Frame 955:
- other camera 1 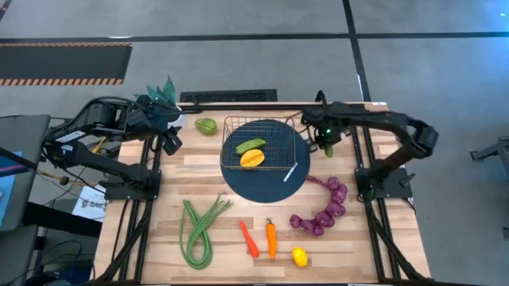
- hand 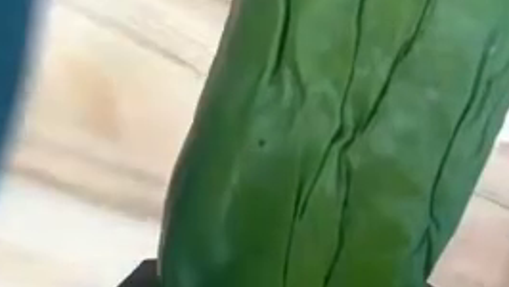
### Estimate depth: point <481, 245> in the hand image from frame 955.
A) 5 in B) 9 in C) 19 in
B) 9 in

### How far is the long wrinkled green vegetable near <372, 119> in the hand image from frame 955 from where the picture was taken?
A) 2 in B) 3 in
B) 3 in

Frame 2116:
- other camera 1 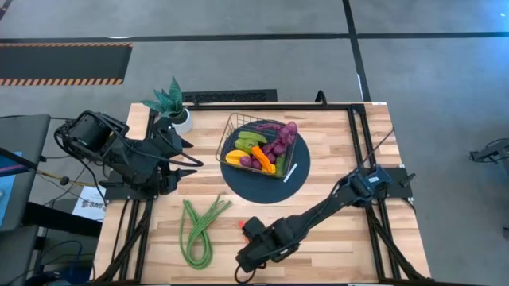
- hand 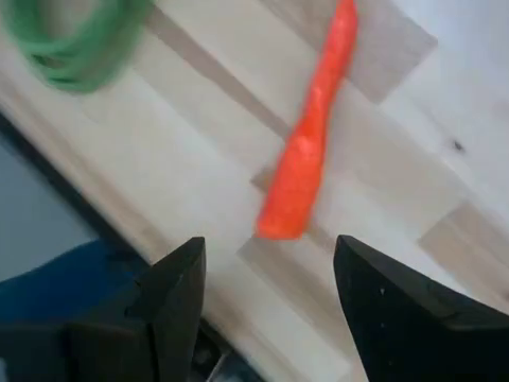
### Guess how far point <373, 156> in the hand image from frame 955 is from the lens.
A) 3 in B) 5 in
A) 3 in

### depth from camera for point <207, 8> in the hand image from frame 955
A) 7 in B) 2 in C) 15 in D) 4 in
A) 7 in

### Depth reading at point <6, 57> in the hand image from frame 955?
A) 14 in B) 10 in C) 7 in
C) 7 in

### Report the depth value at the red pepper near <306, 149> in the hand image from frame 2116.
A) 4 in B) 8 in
B) 8 in

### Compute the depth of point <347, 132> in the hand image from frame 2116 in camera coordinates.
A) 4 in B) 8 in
B) 8 in

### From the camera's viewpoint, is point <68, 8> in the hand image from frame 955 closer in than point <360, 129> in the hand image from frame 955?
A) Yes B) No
B) No

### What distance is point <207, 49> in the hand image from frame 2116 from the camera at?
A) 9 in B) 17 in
A) 9 in

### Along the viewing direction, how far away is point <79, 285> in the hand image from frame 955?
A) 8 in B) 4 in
A) 8 in

